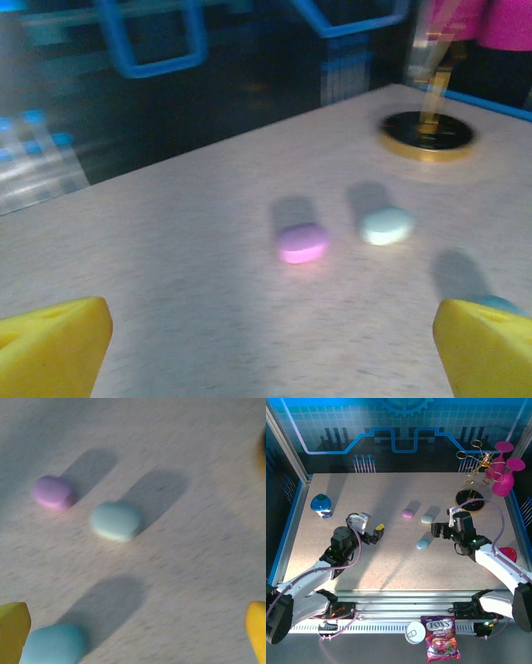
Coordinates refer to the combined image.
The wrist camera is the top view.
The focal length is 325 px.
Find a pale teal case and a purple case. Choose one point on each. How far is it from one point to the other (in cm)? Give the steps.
Pale teal case: at (386, 225), depth ≈ 36.3 cm
Purple case: at (302, 242), depth ≈ 35.0 cm
Difference across the image ≈ 9.8 cm
Depth difference = 36.3 - 35.0 = 1.3 cm
Distance = sqrt(difference across the image^2 + depth difference^2) = sqrt(9.8^2 + 1.3^2) = 9.9 cm
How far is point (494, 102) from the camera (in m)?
0.692
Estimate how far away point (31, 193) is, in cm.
47.6
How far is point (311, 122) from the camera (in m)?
0.649
